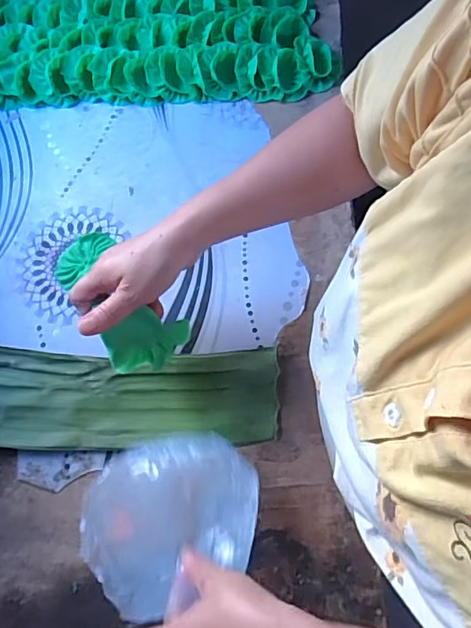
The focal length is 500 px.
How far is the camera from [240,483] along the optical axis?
1.564ft

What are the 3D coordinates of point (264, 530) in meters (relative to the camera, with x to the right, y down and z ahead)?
(0.027, 0.192, 0.494)

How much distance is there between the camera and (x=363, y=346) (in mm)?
312

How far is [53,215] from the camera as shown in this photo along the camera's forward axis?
56.6 cm

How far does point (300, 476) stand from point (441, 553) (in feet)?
0.775

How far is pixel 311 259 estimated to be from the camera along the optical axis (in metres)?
0.546

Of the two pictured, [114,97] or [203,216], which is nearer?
[203,216]

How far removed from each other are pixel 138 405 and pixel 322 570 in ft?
0.734

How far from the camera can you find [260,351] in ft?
1.716

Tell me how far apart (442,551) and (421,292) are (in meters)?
0.129

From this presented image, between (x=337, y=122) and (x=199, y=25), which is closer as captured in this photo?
(x=337, y=122)

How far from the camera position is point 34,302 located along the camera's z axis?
1.786 feet

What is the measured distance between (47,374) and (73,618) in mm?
213

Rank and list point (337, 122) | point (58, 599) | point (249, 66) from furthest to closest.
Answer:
1. point (249, 66)
2. point (58, 599)
3. point (337, 122)

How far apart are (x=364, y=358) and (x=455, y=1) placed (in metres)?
0.205

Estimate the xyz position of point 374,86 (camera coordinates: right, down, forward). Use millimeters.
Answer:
(100, -165, 334)

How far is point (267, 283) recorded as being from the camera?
54.3cm

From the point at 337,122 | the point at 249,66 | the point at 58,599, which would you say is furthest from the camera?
the point at 249,66

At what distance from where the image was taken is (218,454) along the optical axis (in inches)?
19.33

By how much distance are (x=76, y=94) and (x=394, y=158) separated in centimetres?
43.9

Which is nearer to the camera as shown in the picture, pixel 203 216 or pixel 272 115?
pixel 203 216

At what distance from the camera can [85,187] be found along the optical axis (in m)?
0.572

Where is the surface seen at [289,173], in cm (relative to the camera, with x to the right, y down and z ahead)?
(4.5, -11.7, 39.6)
